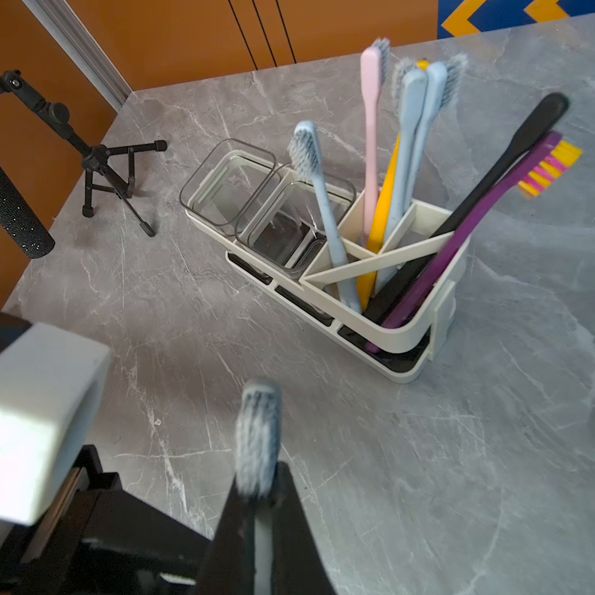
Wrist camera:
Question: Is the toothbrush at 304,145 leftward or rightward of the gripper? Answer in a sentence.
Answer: To reach the toothbrush at 304,145, the hand has to go right.

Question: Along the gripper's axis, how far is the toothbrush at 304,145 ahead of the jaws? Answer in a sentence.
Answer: Along the tool axis, the toothbrush at 304,145 sits beyond the tool tip by 4.0 in.

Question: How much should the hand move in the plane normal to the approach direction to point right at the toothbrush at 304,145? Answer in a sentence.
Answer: The in-plane displacement from the gripper axis to the toothbrush at 304,145 amounts to 0.7 in right and 3.0 in up.

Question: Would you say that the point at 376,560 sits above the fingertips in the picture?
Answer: No.

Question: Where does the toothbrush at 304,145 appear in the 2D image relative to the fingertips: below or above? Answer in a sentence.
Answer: The toothbrush at 304,145 appears above the fingertips in the 2D image.

